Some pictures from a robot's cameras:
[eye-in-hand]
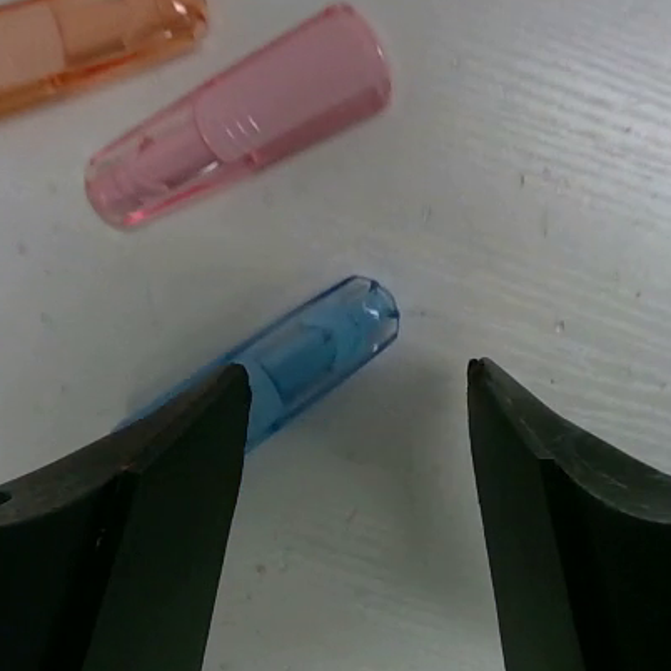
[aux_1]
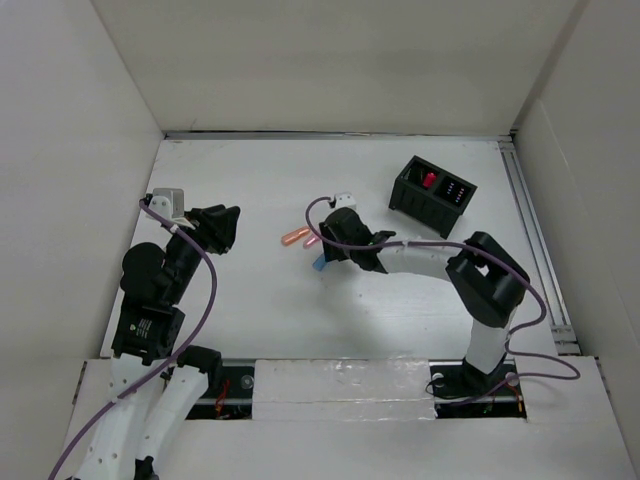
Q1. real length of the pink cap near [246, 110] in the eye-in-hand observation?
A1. I'd say 0.085m.

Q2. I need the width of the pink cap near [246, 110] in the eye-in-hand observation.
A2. About 0.026m.

